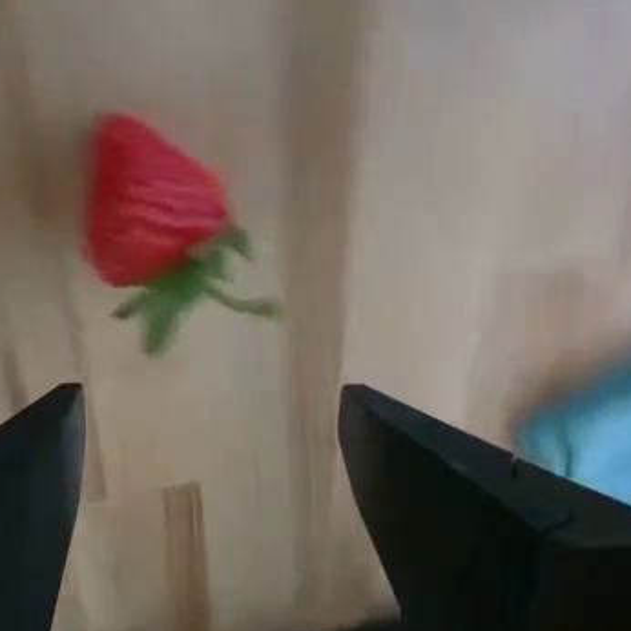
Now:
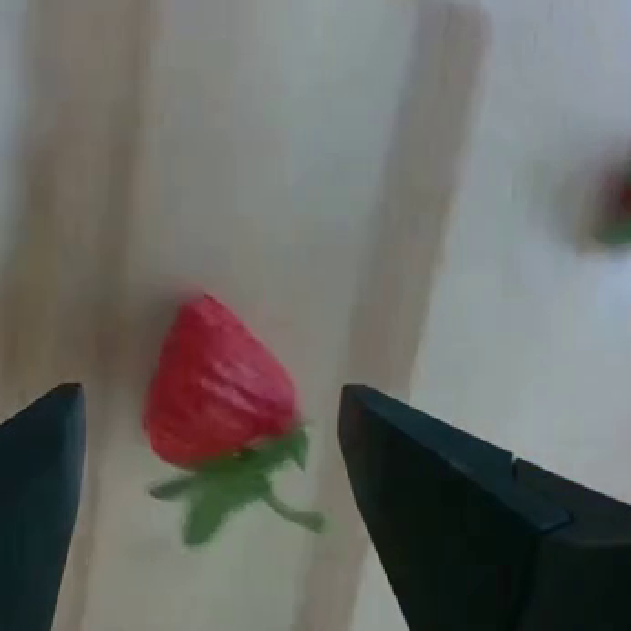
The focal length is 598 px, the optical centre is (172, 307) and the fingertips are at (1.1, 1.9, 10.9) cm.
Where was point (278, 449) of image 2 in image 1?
[216, 248]
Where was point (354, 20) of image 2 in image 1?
out of view
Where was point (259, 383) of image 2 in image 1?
[184, 198]
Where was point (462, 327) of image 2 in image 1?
[403, 101]
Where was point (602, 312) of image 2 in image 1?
[564, 45]
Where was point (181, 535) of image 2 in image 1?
[144, 346]
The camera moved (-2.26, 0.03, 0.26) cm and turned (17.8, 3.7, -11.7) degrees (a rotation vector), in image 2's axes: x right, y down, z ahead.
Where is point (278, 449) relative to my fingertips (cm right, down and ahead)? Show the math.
Same point in image 1: (216, 248)
Lens distortion: small
With the camera's turn undone = (216, 248) rotated by (-17.8, -3.7, 11.7) degrees = (170, 441)
Parallax in x = 170 - 278 = -108 px
Pixels from centre = 170 - 172 = -2 px
Depth = (focal length × move right - pixels from centre × move ahead) / parallax = (598 × (-2.26) - (-2) × 0.26) / (-108) = (-1351.48 - (-0.52)) / (-108) = -1350.96 / (-108) = 12.5 cm
Right of the camera = (x - centre x) × depth / focal length = (278 - 172) × 12.5 / 598 = 2.2 cm
Down from the camera = (y - centre y) × depth / focal length = (449 - 307) × 12.5 / 598 = 3.0 cm
From the fingertips = (right, down, depth) - fingertips = (2.2, 3.0, 12.5) - (1.1, 1.9, 10.9) = (1.1, 1.1, 1.6) cm
Between the fingers? maybe
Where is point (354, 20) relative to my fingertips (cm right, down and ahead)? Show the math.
Same point in image 1: out of view, so can't triangulate
Estimated depth ≈ 12.5 cm
Right of the camera = (x - centre x) × depth / focal length = (354 - 172) × 12.5 / 598 = 3.8 cm
Down from the camera = (y - centre y) × depth / focal length = (20 - 307) × 12.5 / 598 = -6.0 cm
From the fingertips = (right, down, depth) - fingertips = (3.8, -6.0, 12.5) - (1.1, 1.9, 10.9) = (2.7, -7.9, 1.6) cm
Between the fingers? no
